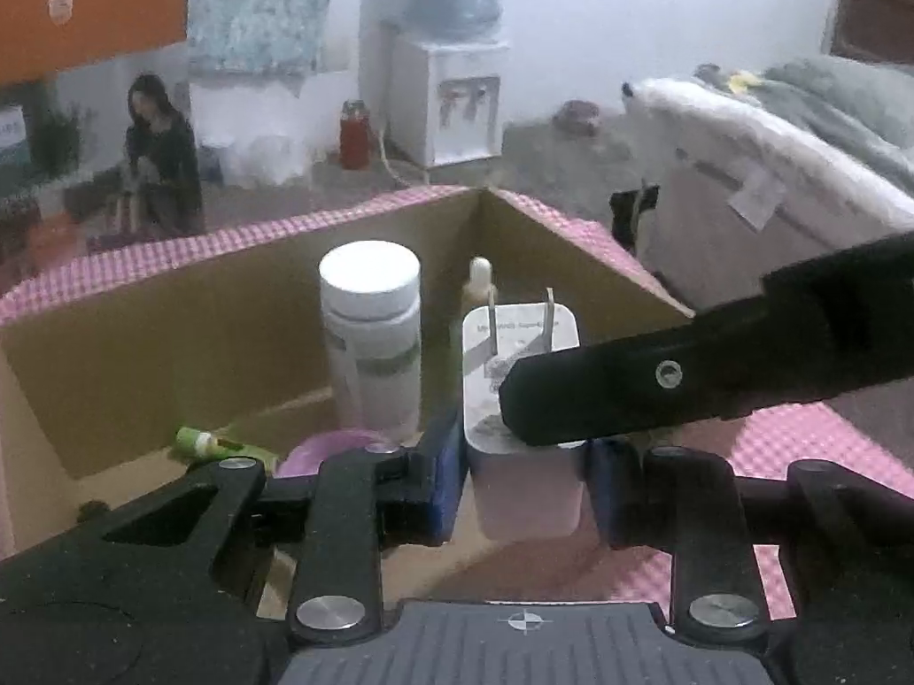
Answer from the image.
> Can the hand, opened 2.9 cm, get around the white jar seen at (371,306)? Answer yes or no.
No
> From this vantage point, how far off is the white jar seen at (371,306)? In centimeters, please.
About 31.0 cm
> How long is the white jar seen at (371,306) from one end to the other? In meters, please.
About 0.102 m
